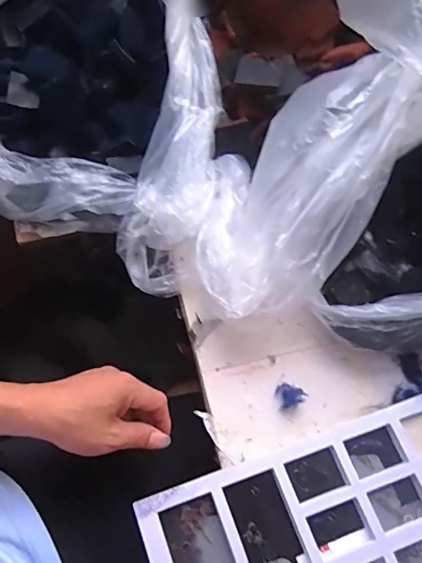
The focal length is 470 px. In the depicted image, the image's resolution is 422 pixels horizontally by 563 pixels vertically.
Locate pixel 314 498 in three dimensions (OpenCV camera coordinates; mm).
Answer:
(99, 214, 466)

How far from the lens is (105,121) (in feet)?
1.876

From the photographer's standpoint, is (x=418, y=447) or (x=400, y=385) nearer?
(x=418, y=447)

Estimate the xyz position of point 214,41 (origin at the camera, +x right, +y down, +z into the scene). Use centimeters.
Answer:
(0.1, -29.0, 58.3)

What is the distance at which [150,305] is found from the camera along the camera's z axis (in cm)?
113.8

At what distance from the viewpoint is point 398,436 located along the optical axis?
0.496m

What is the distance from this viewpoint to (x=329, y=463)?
1.570 ft

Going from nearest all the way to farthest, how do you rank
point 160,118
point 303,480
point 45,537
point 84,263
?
1. point 45,537
2. point 303,480
3. point 160,118
4. point 84,263

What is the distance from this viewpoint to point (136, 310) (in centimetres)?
113.8

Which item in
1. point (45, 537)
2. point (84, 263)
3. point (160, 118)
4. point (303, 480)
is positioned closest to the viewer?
point (45, 537)

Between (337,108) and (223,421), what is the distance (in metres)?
0.350

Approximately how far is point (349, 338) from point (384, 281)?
3.57 inches

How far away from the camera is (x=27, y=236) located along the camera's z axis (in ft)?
1.885

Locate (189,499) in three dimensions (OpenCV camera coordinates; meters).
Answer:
(-0.022, 0.207, 0.439)

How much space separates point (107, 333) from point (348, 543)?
80.0cm

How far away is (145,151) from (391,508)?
459mm

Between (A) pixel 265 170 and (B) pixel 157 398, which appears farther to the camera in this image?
(A) pixel 265 170

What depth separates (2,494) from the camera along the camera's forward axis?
0.411 m

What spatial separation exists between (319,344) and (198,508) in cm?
23.4

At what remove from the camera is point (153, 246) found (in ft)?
1.815

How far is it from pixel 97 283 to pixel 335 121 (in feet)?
2.504

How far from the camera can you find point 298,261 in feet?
1.710

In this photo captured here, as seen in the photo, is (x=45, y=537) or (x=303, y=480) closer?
(x=45, y=537)
